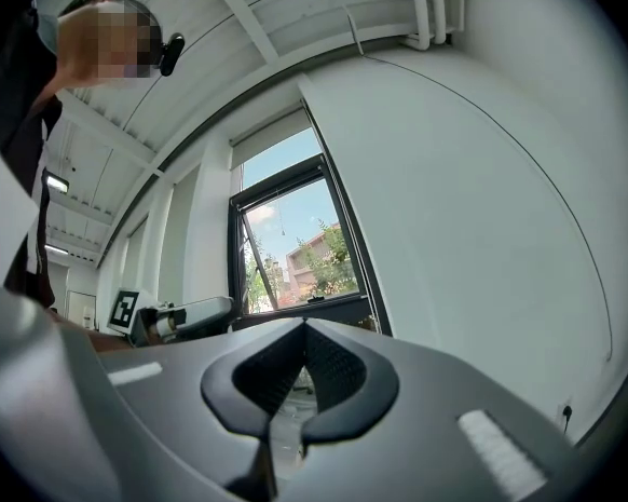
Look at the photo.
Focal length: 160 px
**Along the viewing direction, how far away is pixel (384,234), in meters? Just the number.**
0.427

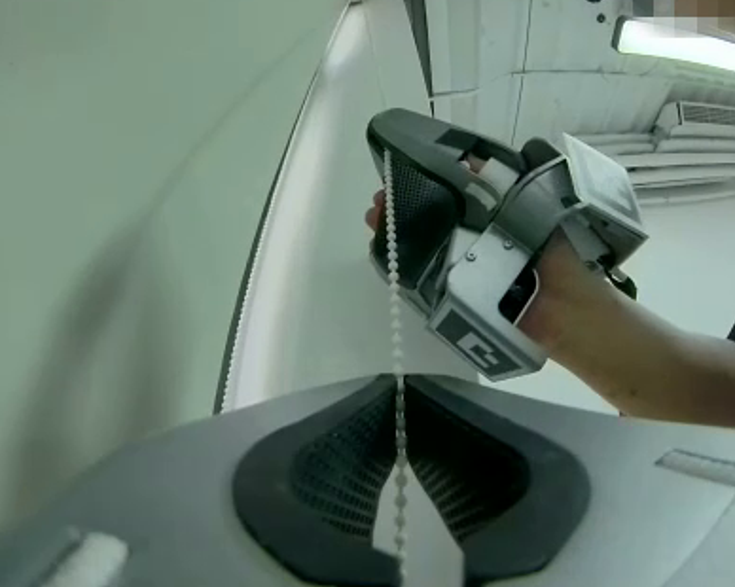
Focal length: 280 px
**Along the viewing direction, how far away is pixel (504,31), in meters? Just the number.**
0.996

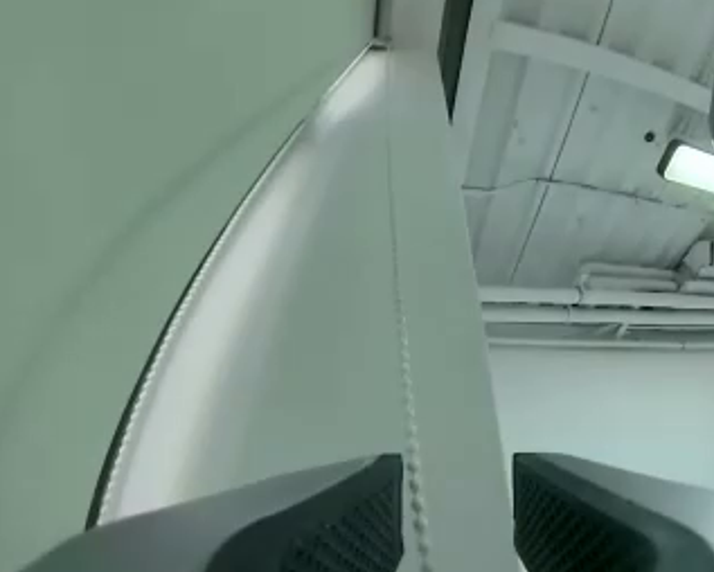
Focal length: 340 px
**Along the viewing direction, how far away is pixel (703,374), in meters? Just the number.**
1.548

